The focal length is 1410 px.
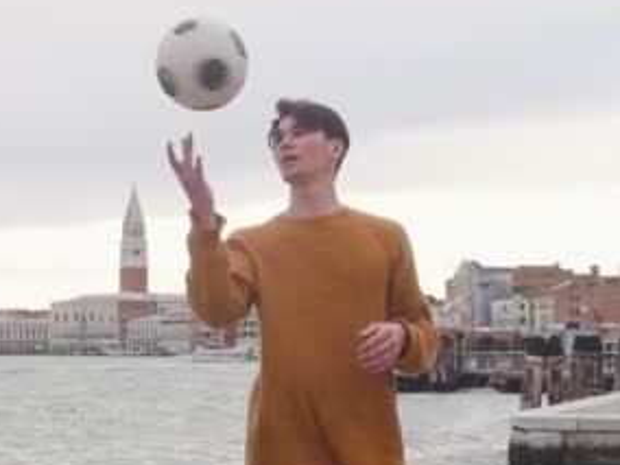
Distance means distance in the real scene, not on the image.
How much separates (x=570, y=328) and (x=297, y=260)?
75549 millimetres

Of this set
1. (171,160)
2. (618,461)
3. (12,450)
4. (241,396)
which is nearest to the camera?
(171,160)

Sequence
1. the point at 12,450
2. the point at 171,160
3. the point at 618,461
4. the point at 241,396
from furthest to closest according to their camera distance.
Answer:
the point at 241,396 → the point at 12,450 → the point at 618,461 → the point at 171,160

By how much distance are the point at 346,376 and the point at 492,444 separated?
2978 cm

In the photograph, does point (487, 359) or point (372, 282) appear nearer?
point (372, 282)

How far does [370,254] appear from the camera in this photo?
349 cm

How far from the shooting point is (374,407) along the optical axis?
135 inches

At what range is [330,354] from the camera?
11.1ft

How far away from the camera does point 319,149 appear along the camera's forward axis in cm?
361

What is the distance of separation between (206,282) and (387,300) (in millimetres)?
489

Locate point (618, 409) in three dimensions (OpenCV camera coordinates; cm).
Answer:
(570, 326, 2585)

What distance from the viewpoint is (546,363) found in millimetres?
44746

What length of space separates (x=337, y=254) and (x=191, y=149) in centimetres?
45

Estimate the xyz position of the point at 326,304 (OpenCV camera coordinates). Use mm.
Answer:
(40, 176, 3426)

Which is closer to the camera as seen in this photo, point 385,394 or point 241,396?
point 385,394

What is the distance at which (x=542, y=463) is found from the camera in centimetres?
2125

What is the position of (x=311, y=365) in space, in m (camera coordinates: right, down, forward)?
(0.00, 0.32, 3.38)

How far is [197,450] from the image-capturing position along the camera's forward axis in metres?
31.9

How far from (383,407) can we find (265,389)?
294 millimetres

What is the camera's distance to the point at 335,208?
3.61m

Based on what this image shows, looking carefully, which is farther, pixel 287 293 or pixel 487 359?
pixel 487 359

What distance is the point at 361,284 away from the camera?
345 centimetres

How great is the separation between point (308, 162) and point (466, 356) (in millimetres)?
76180
